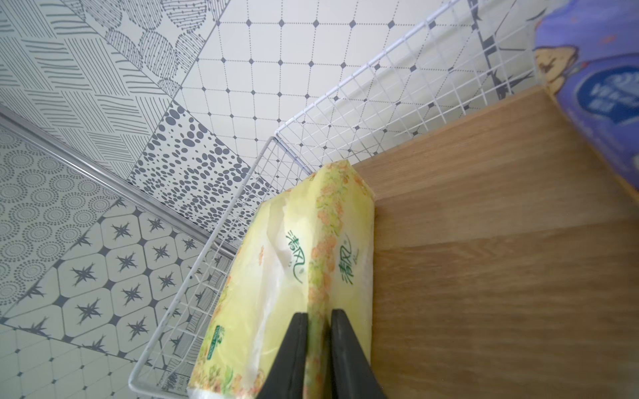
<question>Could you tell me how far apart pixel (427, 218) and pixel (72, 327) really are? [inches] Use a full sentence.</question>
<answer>A straight line from pixel (427, 218) to pixel (72, 327) would be 29.7 inches long.</answer>
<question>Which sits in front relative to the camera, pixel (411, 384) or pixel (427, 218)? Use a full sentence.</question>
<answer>In the depth comparison of pixel (411, 384) and pixel (427, 218), the closer one is pixel (411, 384).</answer>
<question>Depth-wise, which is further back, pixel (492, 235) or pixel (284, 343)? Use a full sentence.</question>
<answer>Between pixel (492, 235) and pixel (284, 343), the one lying at greater depth is pixel (492, 235).</answer>
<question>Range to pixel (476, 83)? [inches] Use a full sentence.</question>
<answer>The distance between the lens and pixel (476, 83) is 11.0 inches.</answer>
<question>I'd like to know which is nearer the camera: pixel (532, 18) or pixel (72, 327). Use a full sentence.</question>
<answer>Checking pixel (532, 18) against pixel (72, 327), the one with less depth is pixel (532, 18).</answer>
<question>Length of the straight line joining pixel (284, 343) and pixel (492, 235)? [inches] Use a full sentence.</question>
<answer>The distance from pixel (284, 343) to pixel (492, 235) is 3.9 inches.</answer>
